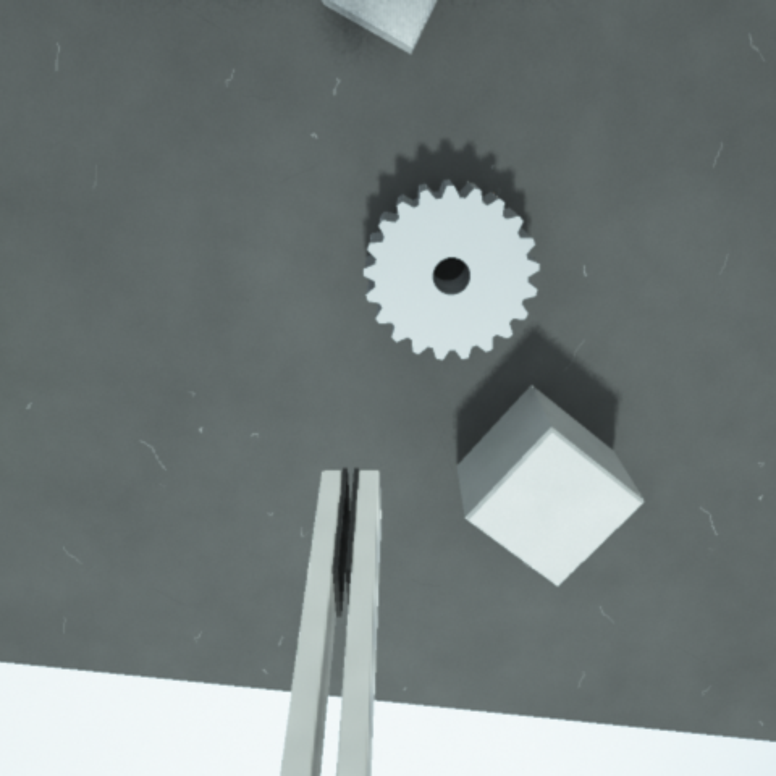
(1) Please find the distance between the cube located at (x=545, y=487) and the gripper's fingertips.
a) 23.7cm b) 13.2cm c) 42.6cm d) 7.4cm
Solution: b) 13.2cm
(2) In the direction the gripper is pointing, how far off is the gear?
a) 5.7cm b) 12.5cm c) 27.1cm
Solution: b) 12.5cm
(3) Determine whether the gear is positioned to the right of the gripper in the frame.
a) Yes b) No
Solution: a) Yes
